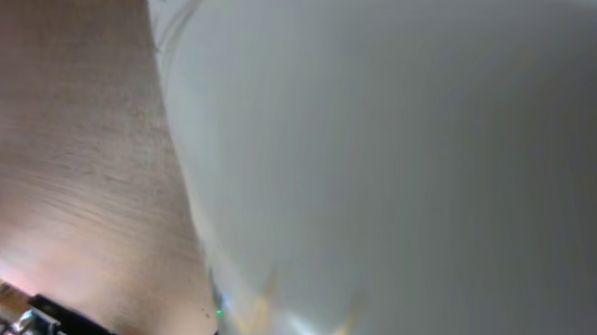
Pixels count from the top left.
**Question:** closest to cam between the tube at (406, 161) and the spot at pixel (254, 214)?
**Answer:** It's the tube at (406, 161).

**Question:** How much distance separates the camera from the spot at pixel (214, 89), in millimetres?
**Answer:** It's about 85 millimetres away.

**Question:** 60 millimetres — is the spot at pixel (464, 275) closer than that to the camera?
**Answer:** No

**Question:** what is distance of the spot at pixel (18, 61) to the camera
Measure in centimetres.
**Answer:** It's about 12.1 centimetres away.

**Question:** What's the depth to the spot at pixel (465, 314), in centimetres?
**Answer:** The camera is 9.7 centimetres from the spot at pixel (465, 314).

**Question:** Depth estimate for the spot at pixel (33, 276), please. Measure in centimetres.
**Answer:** The camera is 45.9 centimetres from the spot at pixel (33, 276).

